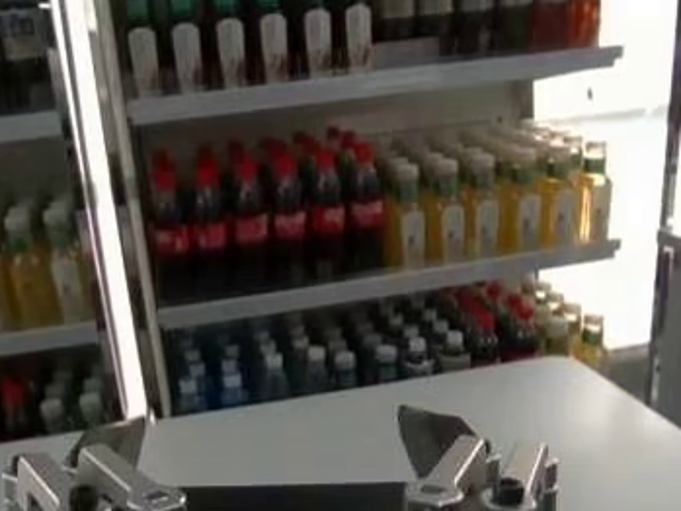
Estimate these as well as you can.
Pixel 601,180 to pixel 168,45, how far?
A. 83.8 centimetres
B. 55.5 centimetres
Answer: A
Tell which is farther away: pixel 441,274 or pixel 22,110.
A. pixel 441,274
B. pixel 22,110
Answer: A
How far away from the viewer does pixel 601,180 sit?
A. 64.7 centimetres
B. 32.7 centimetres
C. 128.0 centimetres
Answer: C
